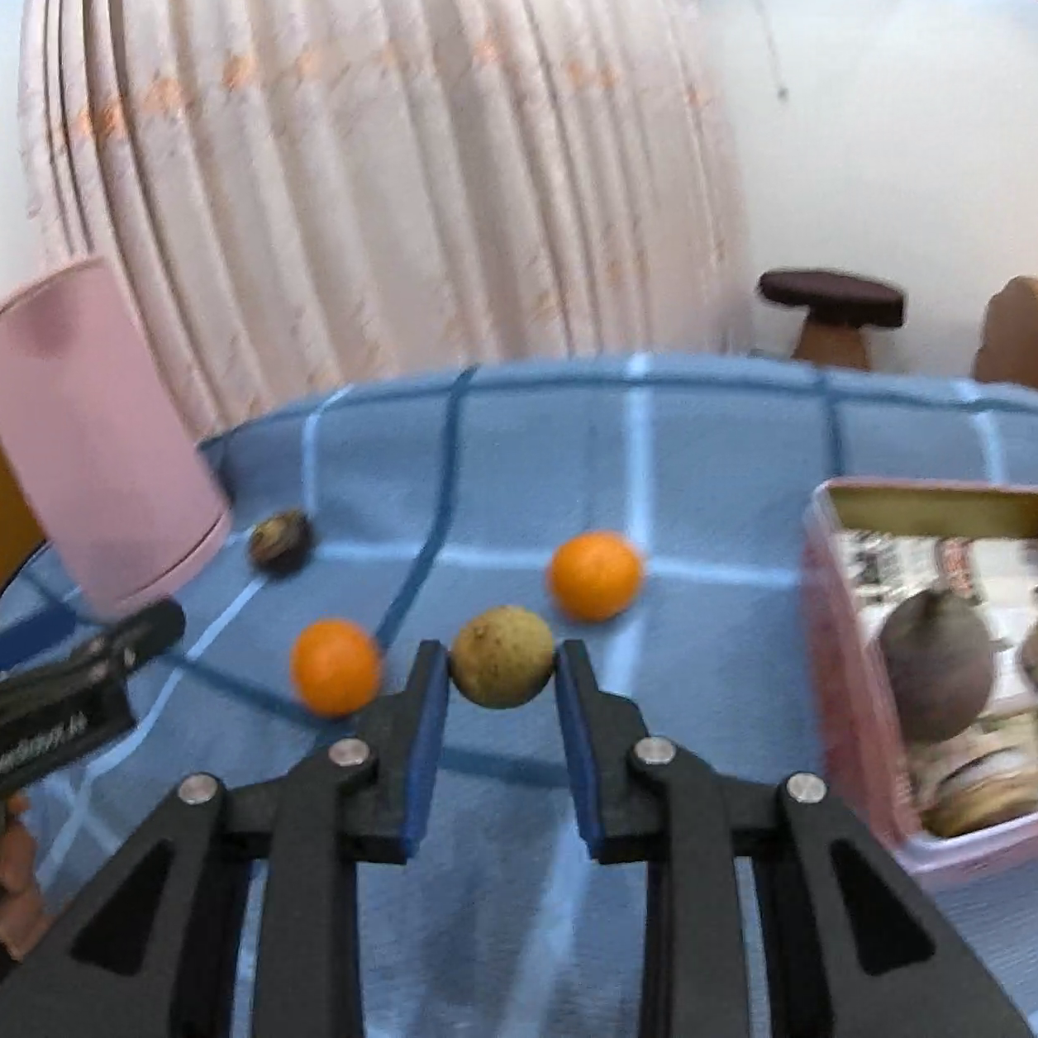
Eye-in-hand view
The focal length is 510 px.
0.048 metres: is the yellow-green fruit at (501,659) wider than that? Nope.
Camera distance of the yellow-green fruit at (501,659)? About 0.114 metres.
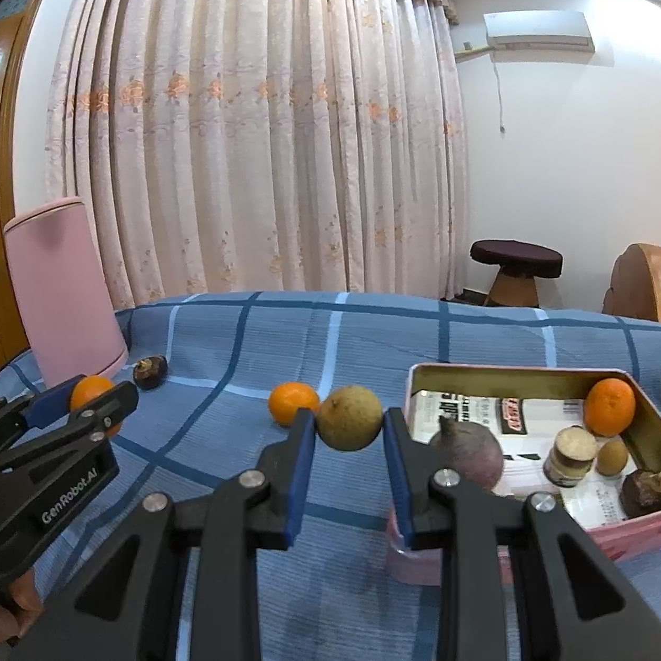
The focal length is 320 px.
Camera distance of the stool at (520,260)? About 1.663 metres.
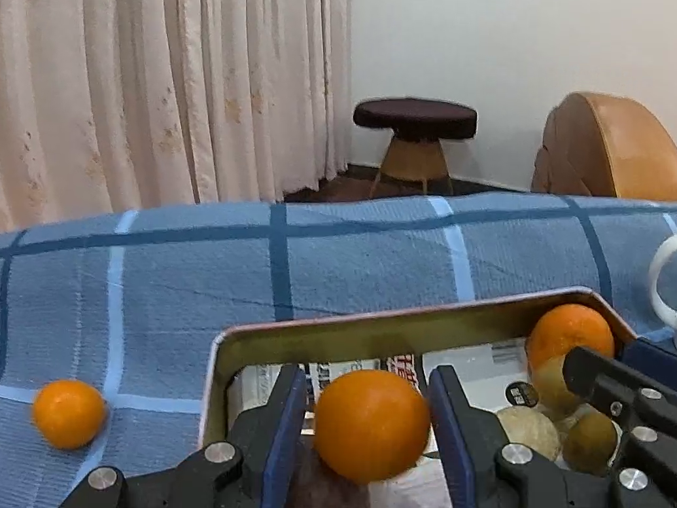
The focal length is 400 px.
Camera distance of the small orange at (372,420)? About 0.098 metres.
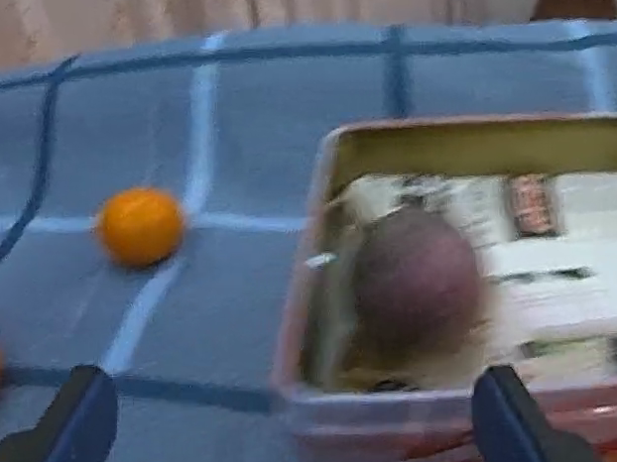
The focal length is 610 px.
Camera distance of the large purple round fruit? About 0.183 metres.
